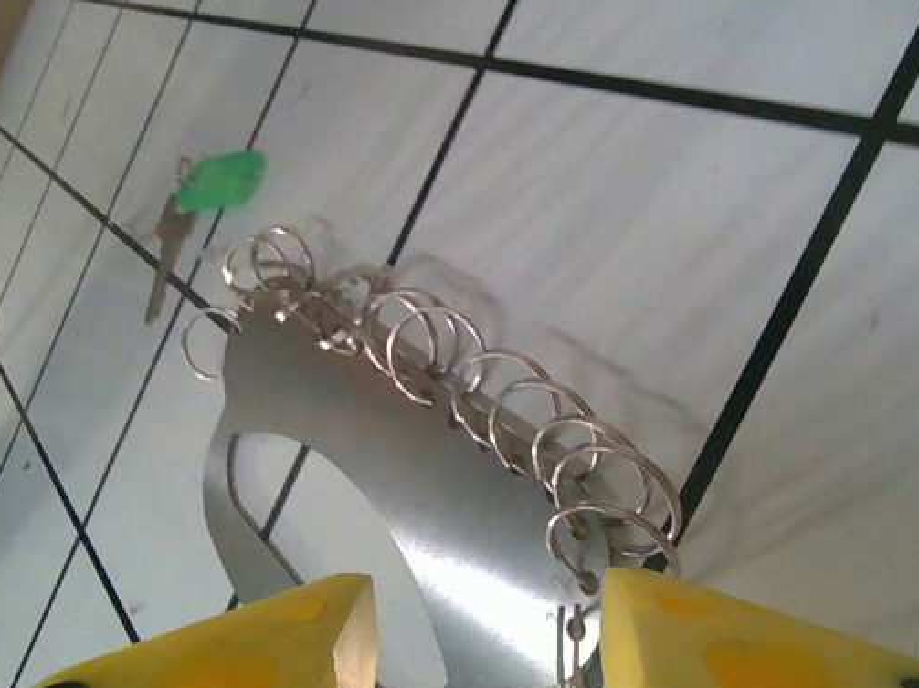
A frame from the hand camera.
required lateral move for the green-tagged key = left
